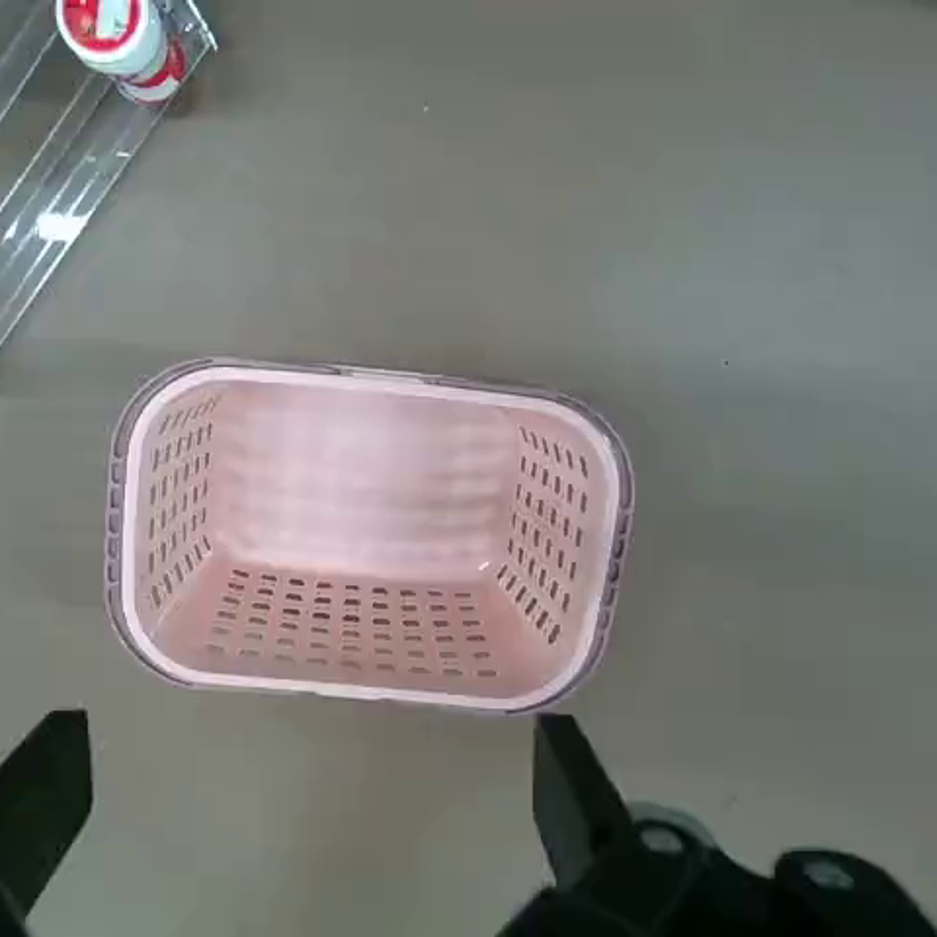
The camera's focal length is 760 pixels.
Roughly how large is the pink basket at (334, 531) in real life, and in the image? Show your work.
Real span: about 29.6 cm
Opposite edges: (109, 513), (620, 556)
Span in the image = sqrt((620 - 109)^2 + (556 - 513)^2) = 513 px
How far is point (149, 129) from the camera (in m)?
0.547
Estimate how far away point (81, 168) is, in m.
0.551
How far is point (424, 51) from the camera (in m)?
0.543
